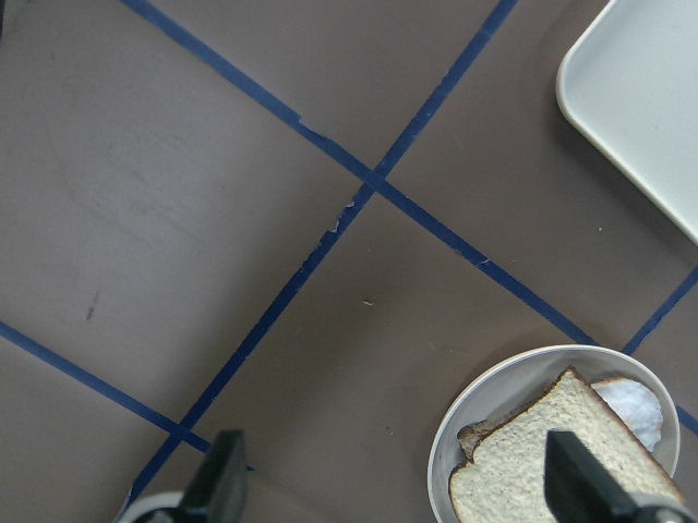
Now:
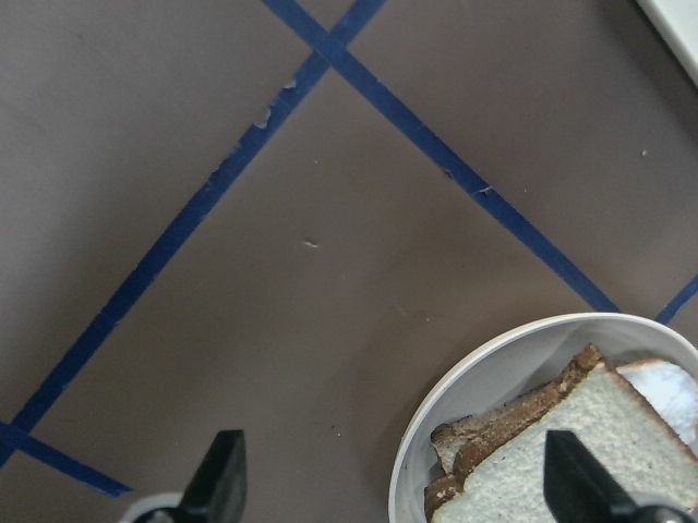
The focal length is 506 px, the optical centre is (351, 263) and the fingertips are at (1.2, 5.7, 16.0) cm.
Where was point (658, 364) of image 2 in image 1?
[622, 381]
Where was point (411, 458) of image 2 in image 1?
[444, 450]
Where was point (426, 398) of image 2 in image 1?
[452, 405]
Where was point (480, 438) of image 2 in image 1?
[490, 432]
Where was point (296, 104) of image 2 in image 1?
[354, 215]
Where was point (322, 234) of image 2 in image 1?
[375, 296]
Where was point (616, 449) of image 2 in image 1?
[590, 446]
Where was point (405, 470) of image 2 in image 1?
[439, 459]
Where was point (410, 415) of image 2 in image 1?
[441, 418]
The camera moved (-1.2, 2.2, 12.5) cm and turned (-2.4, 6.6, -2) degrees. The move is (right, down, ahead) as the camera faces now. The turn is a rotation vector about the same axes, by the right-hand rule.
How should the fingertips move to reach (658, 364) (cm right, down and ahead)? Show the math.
Same point in image 1: (622, 381)
Lens distortion: small
Corrected for the turn = (622, 381) rotated by (2.4, -6.6, 2) degrees = (545, 361)
Shift in x = 545 - 658 = -113 px
Pixels from centre = 545 - 351 = 194 px
Depth = (focal length * move right - pixels from centre * move ahead) / shift = (506 * (-1.2) - 194 * 12.5) / (-113) = (-607.2 - 2425) / (-113) = -3032.2 / (-113) = 26.8 cm
Right of the camera = (x - centre x) * depth / focal length = (658 - 351) * 26.8 / 506 = 16.3 cm
Down from the camera = (y - centre y) * depth / focal length = (364 - 263) * 26.8 / 506 = 5.3 cm
From the fingertips = (right, down, depth) - fingertips = (16.3, 5.3, 26.8) - (1.2, 5.7, 16.0) = (15.1, -0.4, 10.8) cm
If I closed now, would that point be between the fingertips? no
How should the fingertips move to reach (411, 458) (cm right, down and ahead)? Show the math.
Same point in image 1: (444, 450)
Lens distortion: small
Corrected for the turn = (444, 450) rotated by (2.4, -6.6, 2) degrees = (378, 426)
Shift in x = 378 - 411 = -33 px
Pixels from centre = 378 - 351 = 27 px
Depth = (focal length * move right - pixels from centre * move ahead) / shift = (506 * (-1.2) - 27 * 12.5) / (-33) = (-607.2 - 337.5) / (-33) = -944.7 / (-33) = 28.6 cm
Right of the camera = (x - centre x) * depth / focal length = (411 - 351) * 28.6 / 506 = 3.4 cm
Down from the camera = (y - centre y) * depth / focal length = (458 - 263) * 28.6 / 506 = 11.0 cm
From the fingertips = (right, down, depth) - fingertips = (3.4, 11.0, 28.6) - (1.2, 5.7, 16.0) = (2.2, 5.3, 12.6) cm
If I closed now, would that point be between the fingertips? no
